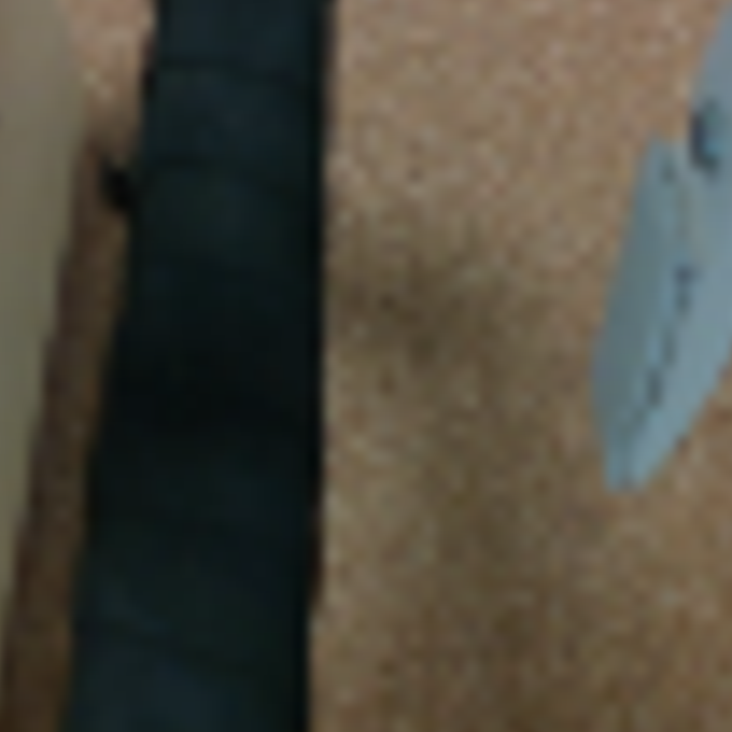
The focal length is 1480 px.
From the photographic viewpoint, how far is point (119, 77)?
0.44 m

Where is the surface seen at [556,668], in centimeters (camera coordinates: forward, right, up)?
(33.0, 4.2, -6.7)

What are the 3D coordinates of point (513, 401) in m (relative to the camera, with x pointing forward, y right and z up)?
(0.370, 0.037, -0.009)

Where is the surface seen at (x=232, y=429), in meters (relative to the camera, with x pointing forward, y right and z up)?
(0.178, -0.016, -0.008)

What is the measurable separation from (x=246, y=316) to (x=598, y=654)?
174 millimetres

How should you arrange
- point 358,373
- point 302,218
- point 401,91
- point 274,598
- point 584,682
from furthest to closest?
point 401,91, point 358,373, point 584,682, point 302,218, point 274,598

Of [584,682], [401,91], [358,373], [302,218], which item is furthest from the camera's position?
[401,91]

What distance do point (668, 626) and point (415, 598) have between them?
0.06 m

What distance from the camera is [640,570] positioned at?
13.49 inches

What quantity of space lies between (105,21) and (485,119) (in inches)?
4.76

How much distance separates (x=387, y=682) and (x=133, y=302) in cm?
16.3

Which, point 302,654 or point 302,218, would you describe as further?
point 302,218

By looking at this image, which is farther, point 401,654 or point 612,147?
point 612,147

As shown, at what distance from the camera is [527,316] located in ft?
1.26

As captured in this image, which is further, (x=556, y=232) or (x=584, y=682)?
(x=556, y=232)

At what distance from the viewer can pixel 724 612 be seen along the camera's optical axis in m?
0.34

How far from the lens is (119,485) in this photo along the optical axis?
0.17m

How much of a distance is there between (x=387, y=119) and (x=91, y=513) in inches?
10.56

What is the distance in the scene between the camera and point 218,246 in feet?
0.64

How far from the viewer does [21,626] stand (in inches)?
13.44

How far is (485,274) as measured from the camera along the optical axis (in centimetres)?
39.2

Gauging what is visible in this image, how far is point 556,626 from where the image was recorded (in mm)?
336
